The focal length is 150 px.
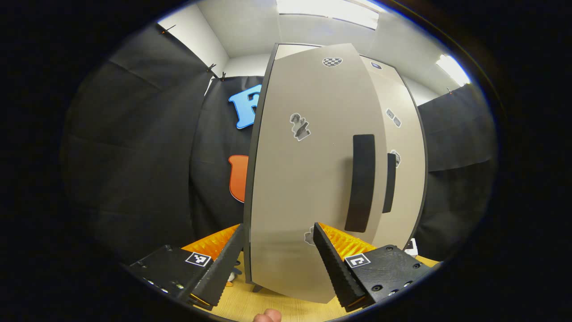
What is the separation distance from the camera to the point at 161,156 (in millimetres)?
555

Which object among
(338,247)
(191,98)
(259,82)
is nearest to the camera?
(338,247)

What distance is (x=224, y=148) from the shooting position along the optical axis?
830mm

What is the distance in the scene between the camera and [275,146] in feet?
0.932

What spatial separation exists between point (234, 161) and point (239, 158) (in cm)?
3.6

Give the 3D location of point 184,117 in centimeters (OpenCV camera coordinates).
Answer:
(-63.4, -32.7, 70.1)

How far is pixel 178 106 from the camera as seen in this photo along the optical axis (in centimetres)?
62.5

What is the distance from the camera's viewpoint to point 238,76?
37.66 inches

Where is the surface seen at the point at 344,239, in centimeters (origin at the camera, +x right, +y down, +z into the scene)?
(5.5, 7.9, 10.6)

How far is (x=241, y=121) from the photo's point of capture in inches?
34.51

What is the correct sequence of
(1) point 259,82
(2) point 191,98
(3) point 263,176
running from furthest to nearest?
(1) point 259,82
(2) point 191,98
(3) point 263,176

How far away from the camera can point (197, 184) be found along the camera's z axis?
771 millimetres

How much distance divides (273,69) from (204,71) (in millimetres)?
900

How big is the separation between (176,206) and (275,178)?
0.756 m

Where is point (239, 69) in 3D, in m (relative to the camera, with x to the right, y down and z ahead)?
(-0.575, -1.341, 1.370)

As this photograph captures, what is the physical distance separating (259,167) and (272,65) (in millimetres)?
351

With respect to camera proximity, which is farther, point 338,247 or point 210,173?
point 210,173

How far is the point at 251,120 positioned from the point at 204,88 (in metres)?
0.521

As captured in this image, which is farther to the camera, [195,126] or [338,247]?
[195,126]

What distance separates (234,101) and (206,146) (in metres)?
0.415

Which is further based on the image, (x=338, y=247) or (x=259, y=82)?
(x=259, y=82)

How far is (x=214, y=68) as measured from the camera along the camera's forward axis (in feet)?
3.059

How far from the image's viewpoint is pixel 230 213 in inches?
30.34
